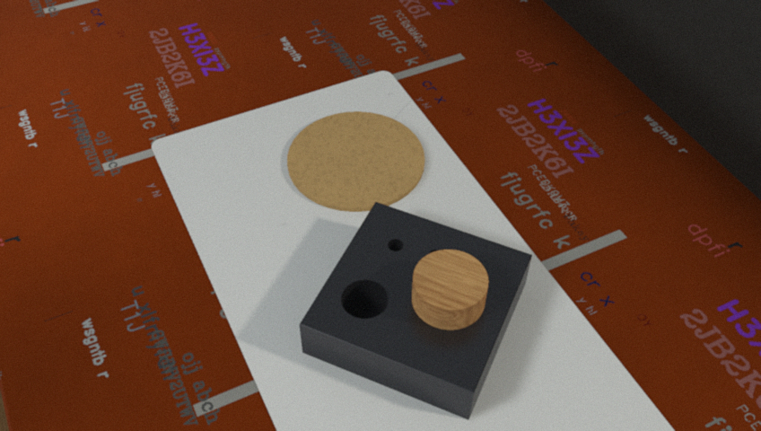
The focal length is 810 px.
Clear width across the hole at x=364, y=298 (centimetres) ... 2.9
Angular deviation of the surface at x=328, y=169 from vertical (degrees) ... 90
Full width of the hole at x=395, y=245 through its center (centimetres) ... 1.0
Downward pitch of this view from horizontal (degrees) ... 48
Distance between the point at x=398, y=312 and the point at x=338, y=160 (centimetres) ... 16.3
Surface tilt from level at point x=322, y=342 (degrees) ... 90
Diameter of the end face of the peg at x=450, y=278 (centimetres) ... 4.4
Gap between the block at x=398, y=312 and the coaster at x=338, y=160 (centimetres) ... 2.0
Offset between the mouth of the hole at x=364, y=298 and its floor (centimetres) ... 2.6
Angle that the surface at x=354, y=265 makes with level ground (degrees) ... 0
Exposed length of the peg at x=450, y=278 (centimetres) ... 2.0
